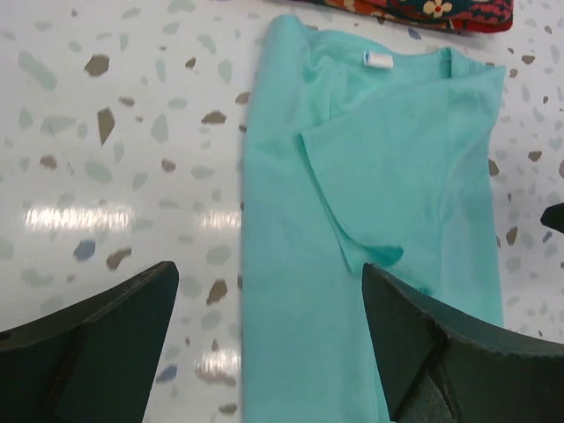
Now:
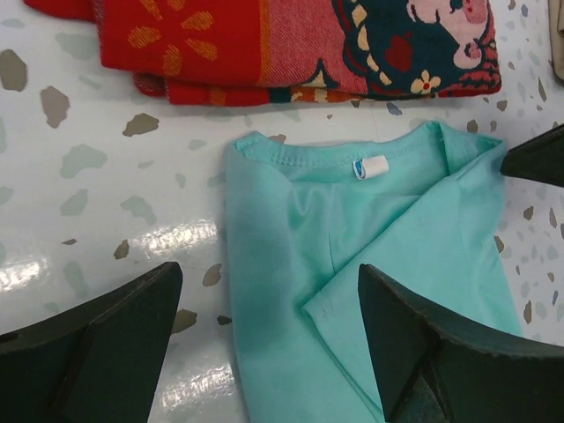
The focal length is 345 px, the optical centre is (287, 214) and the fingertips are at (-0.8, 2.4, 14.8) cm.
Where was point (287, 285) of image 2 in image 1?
[292, 116]
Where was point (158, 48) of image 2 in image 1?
out of view
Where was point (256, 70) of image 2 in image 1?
out of view
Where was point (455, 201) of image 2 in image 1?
[444, 98]
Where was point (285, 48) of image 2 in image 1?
out of view
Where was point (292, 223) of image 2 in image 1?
[305, 76]
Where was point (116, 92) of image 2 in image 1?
out of view
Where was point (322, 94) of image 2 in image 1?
[351, 0]
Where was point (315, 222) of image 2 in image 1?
[323, 82]
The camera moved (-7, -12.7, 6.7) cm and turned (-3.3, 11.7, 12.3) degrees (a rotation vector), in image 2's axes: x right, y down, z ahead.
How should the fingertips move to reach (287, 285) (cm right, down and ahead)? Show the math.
Same point in image 1: (292, 116)
Lens distortion: small
Corrected for the turn = (292, 116) rotated by (3.3, -11.7, -12.3) degrees = (196, 101)
Shift in y = 101 - 285 = -184 px
Pixels from centre = 101 - 214 = -113 px
Depth = (focal length * move down - pixels from centre * move ahead) / shift = (345 * (-12.7) - (-113) * 6.7) / (-184) = (-4381.5 - (-757.1)) / (-184) = -3624.4 / (-184) = 19.7 cm
Right of the camera = (x - centre x) * depth / focal length = (287 - 287) * 19.7 / 345 = 0.0 cm
Down from the camera = (y - centre y) * depth / focal length = (285 - 214) * 19.7 / 345 = 4.1 cm
From the fingertips = (right, down, depth) - fingertips = (0.0, 4.1, 19.7) - (-0.8, 2.4, 14.8) = (0.8, 1.7, 4.9) cm
Between the fingers? no
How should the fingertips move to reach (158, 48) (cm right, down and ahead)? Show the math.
Same point in image 1: out of view, so can't triangulate
Depth by eye ~ 15.4 cm
Right of the camera ~ -5.9 cm
Down from the camera ~ -7.5 cm
From the fingertips = (right, down, depth) - fingertips = (-5.9, -7.5, 15.4) - (-0.8, 2.4, 14.8) = (-5.1, -9.9, 0.6) cm
Between the fingers? no
